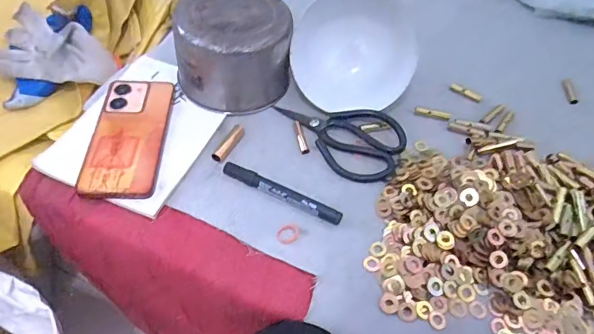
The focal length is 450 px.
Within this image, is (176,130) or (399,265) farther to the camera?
(176,130)

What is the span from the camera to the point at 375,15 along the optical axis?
51.4 cm

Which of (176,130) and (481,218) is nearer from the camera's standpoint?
(481,218)

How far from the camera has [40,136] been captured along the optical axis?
25.17 inches

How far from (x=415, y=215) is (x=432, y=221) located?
0.68 inches

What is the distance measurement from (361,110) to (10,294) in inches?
18.39

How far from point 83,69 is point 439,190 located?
1.724ft

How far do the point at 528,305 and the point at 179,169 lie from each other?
36.9 cm

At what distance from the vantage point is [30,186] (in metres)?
0.471

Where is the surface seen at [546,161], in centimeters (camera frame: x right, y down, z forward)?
(28.5, -0.7, 51.1)

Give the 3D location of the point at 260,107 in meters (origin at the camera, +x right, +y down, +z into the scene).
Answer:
(-0.046, -0.073, 0.552)

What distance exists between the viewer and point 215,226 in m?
0.447

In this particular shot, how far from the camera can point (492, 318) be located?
0.412 metres

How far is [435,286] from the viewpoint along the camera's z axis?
41.8cm

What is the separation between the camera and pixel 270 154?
1.666 ft

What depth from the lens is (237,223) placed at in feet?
1.476

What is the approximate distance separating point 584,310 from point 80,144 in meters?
0.527

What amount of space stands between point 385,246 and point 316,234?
68 mm

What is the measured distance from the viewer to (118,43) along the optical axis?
0.701m

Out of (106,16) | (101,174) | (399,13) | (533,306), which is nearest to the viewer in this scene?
(533,306)

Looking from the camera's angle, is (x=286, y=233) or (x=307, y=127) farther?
(x=307, y=127)

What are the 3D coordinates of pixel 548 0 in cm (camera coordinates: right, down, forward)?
(38.0, -25.2, 67.2)

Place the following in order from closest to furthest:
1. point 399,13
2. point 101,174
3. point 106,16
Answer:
point 101,174, point 399,13, point 106,16
